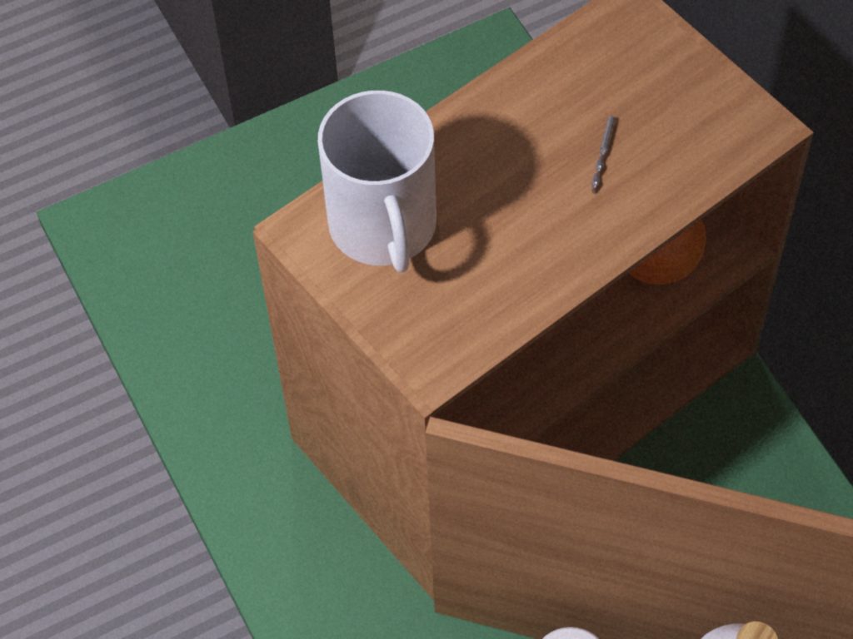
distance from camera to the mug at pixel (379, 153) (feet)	4.9
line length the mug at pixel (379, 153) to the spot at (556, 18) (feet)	5.2
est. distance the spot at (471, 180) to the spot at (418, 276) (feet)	0.3
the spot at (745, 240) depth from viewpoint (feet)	5.6
